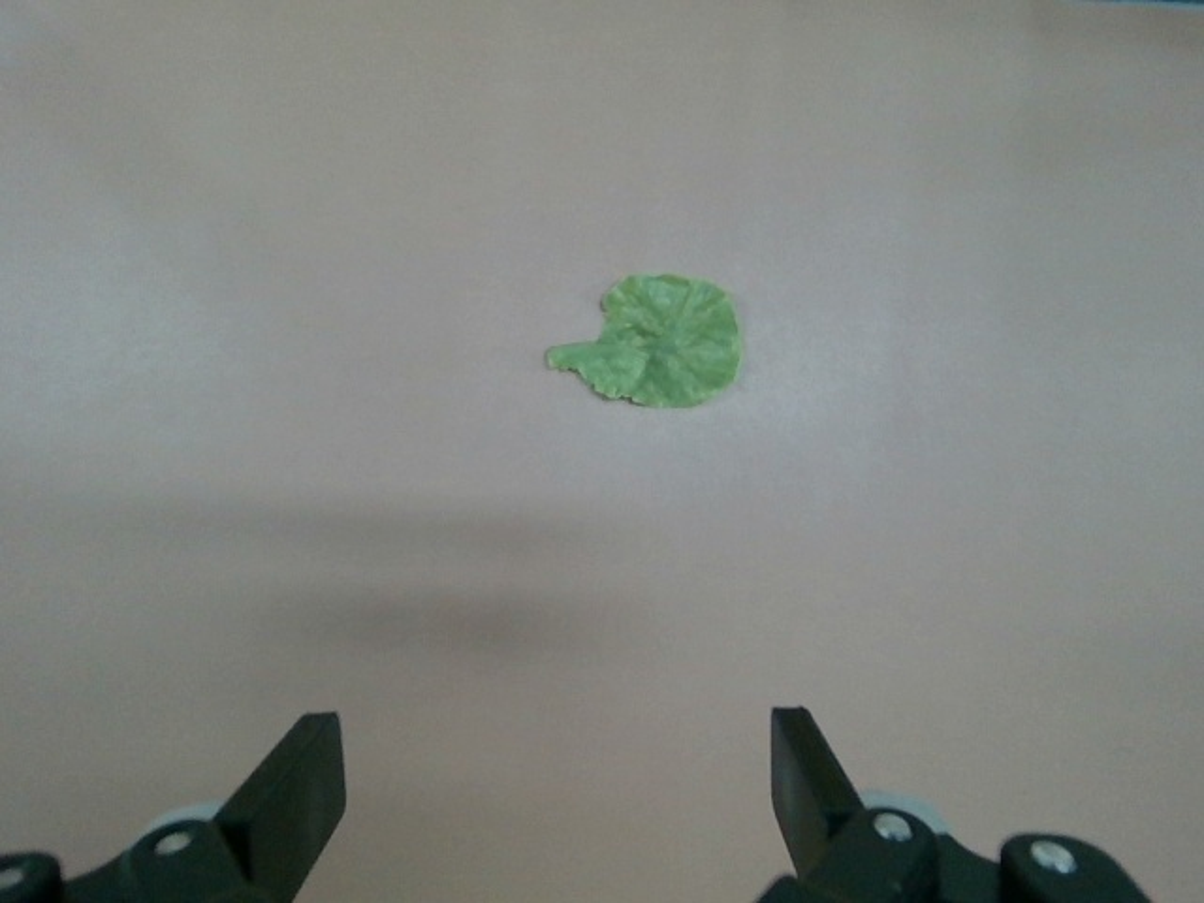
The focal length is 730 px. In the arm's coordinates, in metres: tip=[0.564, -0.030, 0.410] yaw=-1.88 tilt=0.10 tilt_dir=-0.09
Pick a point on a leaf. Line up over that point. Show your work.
Leaf: pixel (666, 348)
Where the gripper would land: (600, 523)
Error right in the picture ≈ 0.055 m
Error up in the picture ≈ 0.135 m
Picture right, in the arm's axes = (cos(yaw), sin(yaw)) = (cos(-1.88), sin(-1.88)) = (-0.304, -0.953)
Picture up, in the arm's axes = (-sin(yaw), cos(yaw)) = (0.953, -0.304)
Move = error right × picture right + error up × picture up = 0.055 × (-0.304, -0.953) + 0.135 × (0.953, -0.304) = (0.112, -0.093) m
Goal = tip + move = (0.564, -0.030) + (0.112, -0.093) = (0.676, -0.123) m
Distance to move = √(0.112² + (-0.093)²) = 0.146 m
Lined up already (within 0.02 m)? 0.146 ≥ 0.02, so no
